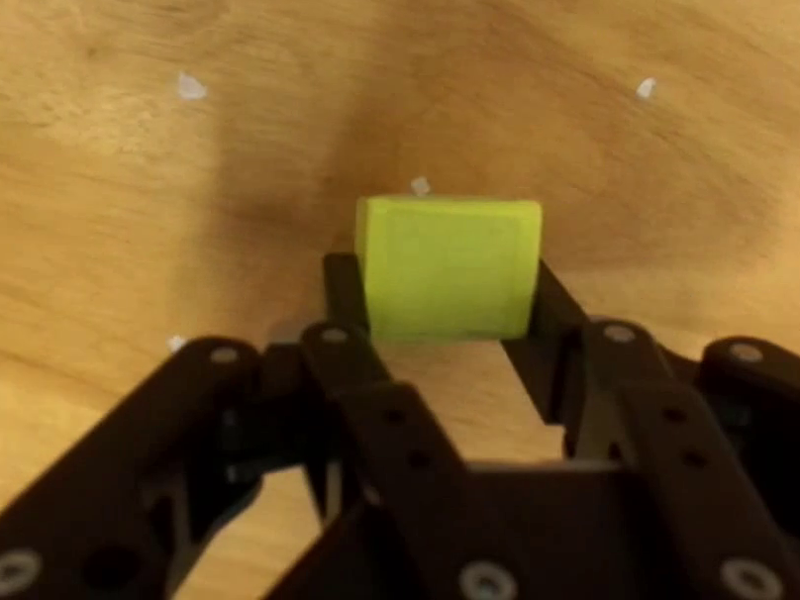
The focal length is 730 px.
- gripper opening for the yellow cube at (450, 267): 37 mm
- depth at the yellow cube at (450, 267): 150 mm
